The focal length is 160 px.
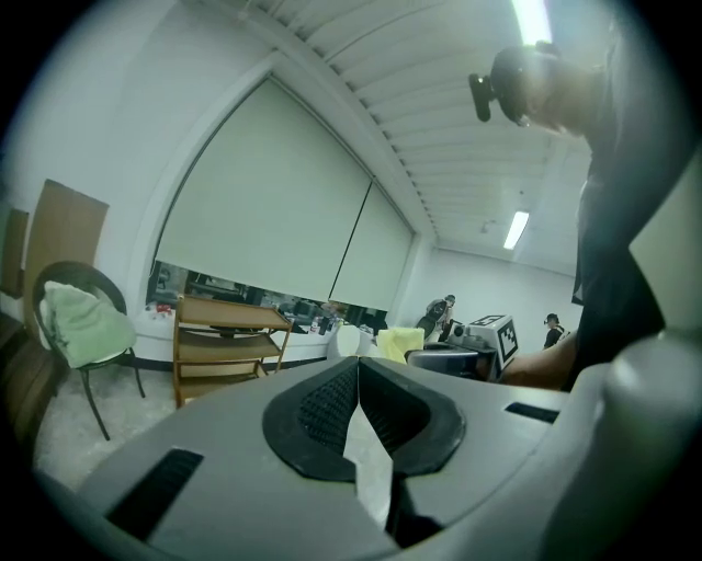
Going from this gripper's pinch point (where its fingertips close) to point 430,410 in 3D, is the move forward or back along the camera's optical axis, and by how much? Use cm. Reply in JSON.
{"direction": "back", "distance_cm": 5.9}

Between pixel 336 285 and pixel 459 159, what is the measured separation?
7.353 ft

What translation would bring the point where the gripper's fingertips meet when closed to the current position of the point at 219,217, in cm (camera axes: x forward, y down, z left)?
(87.6, -50.6, 100.0)

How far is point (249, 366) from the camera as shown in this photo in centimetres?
114.0

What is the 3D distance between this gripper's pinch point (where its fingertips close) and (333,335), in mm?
1803

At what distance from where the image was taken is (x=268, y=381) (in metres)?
0.069

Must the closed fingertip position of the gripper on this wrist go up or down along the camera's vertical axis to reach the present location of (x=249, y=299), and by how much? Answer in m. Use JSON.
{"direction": "down", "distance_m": 0.150}

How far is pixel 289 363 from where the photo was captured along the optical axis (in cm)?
152.0

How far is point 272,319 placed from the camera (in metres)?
1.011

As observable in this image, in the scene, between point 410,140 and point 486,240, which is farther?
point 486,240

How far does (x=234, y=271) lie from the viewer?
114.9cm

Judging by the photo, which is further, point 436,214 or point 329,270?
point 436,214

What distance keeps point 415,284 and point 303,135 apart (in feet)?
10.682

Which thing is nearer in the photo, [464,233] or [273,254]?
[273,254]

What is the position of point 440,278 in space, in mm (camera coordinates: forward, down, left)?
(3698, 4, -2044)

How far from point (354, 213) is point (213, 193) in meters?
1.509

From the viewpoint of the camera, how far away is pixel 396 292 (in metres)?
3.318

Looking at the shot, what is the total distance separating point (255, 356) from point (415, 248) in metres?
3.290

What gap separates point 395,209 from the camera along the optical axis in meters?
2.670

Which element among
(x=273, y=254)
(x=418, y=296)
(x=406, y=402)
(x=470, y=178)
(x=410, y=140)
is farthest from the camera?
(x=418, y=296)

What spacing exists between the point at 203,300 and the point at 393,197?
2.676 meters

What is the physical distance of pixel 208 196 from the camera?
88.7 cm

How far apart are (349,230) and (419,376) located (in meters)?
2.025

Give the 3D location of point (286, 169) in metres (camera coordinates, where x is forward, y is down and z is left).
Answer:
(1.259, -0.976, 0.602)

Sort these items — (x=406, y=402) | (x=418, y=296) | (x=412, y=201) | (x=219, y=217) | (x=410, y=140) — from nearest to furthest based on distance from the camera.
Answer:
(x=406, y=402), (x=219, y=217), (x=410, y=140), (x=412, y=201), (x=418, y=296)

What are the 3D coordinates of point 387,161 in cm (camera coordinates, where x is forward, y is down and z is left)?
(183.3, -149.3, -42.1)

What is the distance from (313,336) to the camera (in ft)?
5.622
